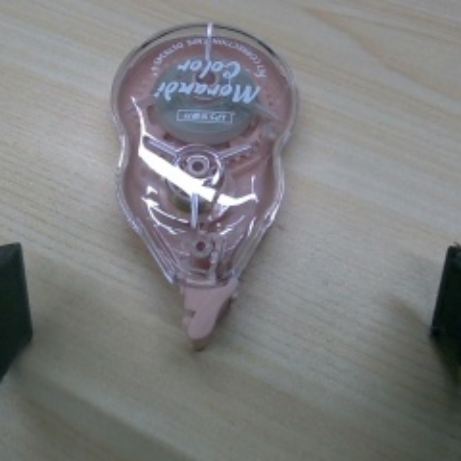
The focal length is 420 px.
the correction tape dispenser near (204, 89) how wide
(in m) 0.042
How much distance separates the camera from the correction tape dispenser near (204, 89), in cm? 11.2
